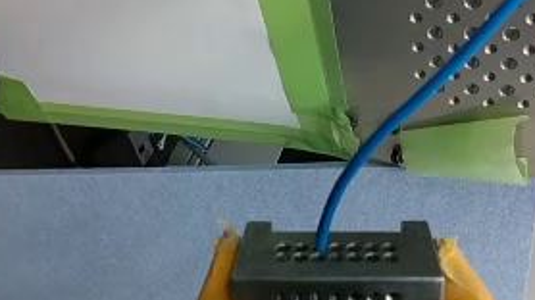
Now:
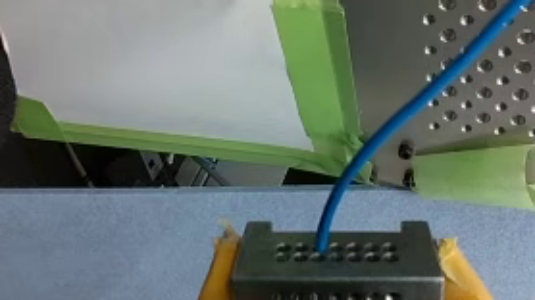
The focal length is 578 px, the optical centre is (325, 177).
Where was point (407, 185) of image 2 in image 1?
[394, 162]
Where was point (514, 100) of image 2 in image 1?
[503, 70]
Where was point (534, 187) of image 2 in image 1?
[524, 161]
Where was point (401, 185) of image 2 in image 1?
[389, 162]
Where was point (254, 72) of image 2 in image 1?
[236, 45]
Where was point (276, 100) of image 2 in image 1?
[259, 75]
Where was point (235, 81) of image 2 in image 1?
[217, 55]
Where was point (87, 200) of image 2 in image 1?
[70, 181]
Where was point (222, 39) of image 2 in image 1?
[202, 10]
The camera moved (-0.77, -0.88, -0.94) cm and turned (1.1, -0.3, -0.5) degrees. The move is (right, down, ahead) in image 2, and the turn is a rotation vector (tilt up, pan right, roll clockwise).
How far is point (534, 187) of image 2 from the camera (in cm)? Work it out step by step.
In image 1: (524, 161)
Lens distortion: small
With the camera's turn undone = (524, 161) rotated by (-1.1, 0.3, 0.5) degrees = (527, 174)
Disparity in y = 174 - 187 = -13 px
Pixels from centre = 174 - 177 = -3 px
Depth = (focal length * move down - pixels from centre * move ahead) / disparity = (578 * (-0.88) - (-3) * (-0.94)) / (-13) = (-508.64 - 2.82) / (-13) = -511.46 / (-13) = 39.3 cm
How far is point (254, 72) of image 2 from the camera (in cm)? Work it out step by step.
In image 1: (236, 45)
Lens distortion: small
With the camera's turn undone = (236, 45) rotated by (-1.1, 0.3, 0.5) degrees = (241, 56)
Disparity in y = 56 - 72 = -16 px
Pixels from centre = 56 - 177 = -121 px
Depth = (focal length * move down - pixels from centre * move ahead) / disparity = (578 * (-0.88) - (-121) * (-0.94)) / (-16) = (-508.64 - 113.74) / (-16) = -622.38 / (-16) = 38.9 cm
